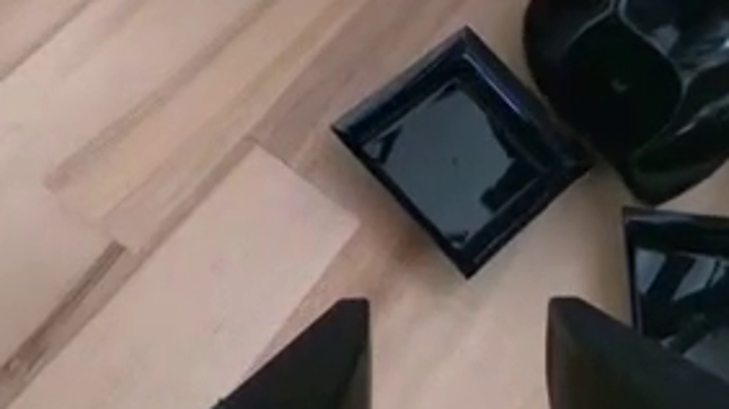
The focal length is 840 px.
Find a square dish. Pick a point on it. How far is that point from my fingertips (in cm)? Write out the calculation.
Where the fingertips would meet: at (466, 343), depth ≈ 11.0 cm
Square dish: at (461, 151), depth ≈ 27.1 cm
Forward = object depth - fingertip depth = 27.1 - 11.0 = 16.1 cm
Right of the fingertips ≈ 1.3 cm
Down from the fingertips ≈ -3.4 cm
Total distance = √(forward² + right² + down²) = √(16.1² + 1.3² + (-3.4)²) = 16.5 cm
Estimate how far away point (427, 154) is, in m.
0.268
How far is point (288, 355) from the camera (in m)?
0.088
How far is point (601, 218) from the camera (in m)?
0.281
